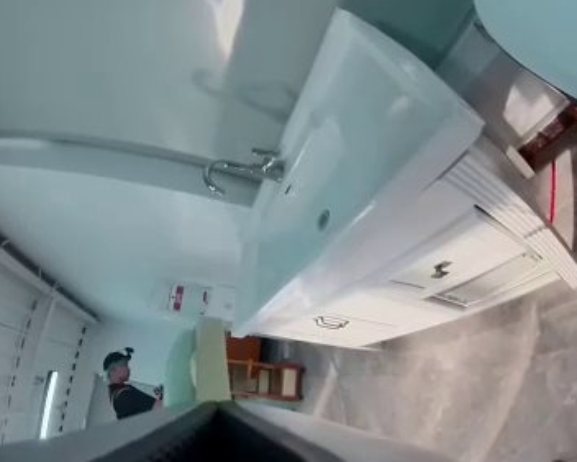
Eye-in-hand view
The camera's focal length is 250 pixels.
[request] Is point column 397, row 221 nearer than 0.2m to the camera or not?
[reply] No
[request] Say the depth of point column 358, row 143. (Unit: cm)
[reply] 47.2cm
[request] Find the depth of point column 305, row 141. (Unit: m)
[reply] 0.723m
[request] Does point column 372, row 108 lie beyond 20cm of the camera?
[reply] Yes
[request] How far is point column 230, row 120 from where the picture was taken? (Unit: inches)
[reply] 35.1in
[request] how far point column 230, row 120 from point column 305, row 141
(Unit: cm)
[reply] 34.3cm
